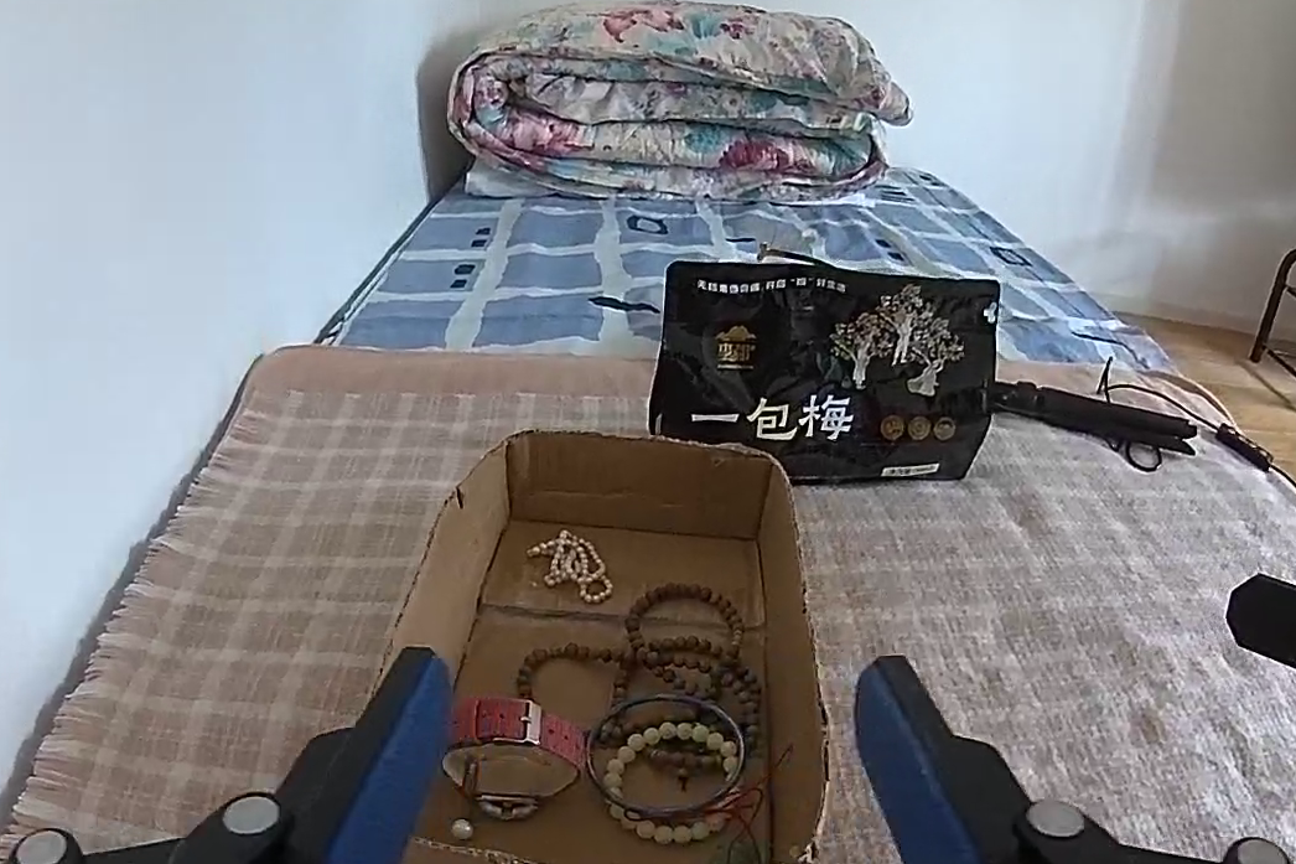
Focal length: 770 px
**Question:** Need depth of the floral quilt from the camera. [mm] Just the number.
**Answer:** 1105

**Question:** Need depth of the cardboard box @ [667, 511] from the camera. [mm] Just the number.
**Answer:** 458

**Question:** Need depth of the black snack bag from the camera. [mm] Just the number.
**Answer:** 491

**Question:** Hey, how wide's the black snack bag in mm? Just the number.
**Answer:** 144

